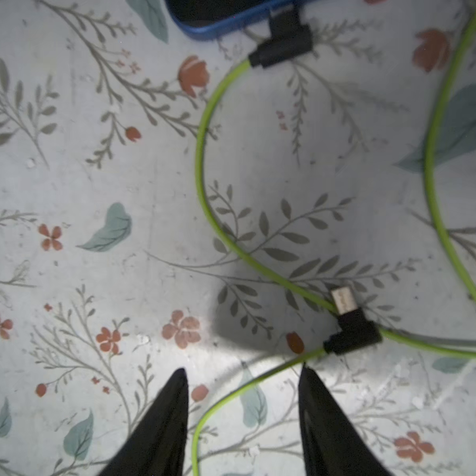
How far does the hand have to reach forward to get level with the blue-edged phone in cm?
4.2
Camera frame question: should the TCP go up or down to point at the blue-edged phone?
up
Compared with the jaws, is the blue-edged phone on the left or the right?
left
